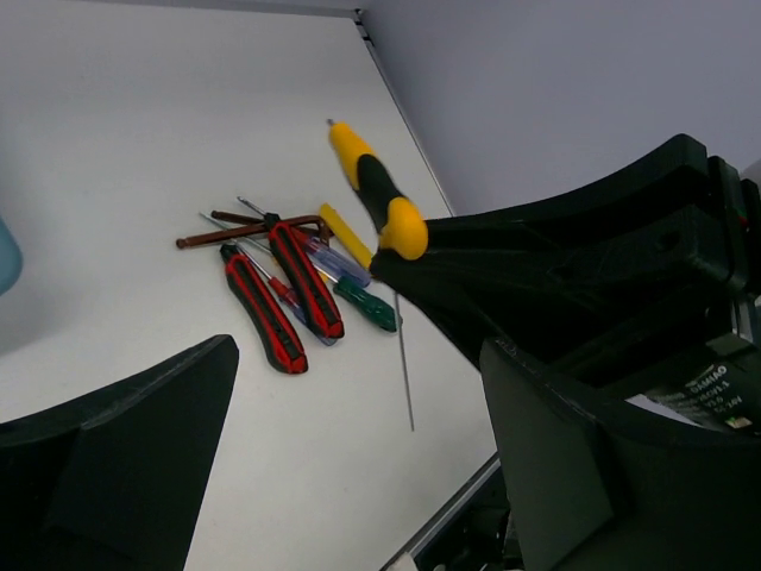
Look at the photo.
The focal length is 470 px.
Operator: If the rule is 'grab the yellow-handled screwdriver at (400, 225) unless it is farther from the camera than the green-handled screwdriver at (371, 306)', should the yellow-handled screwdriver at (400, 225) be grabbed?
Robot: yes
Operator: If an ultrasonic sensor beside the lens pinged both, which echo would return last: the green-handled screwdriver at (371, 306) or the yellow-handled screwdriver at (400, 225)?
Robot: the green-handled screwdriver
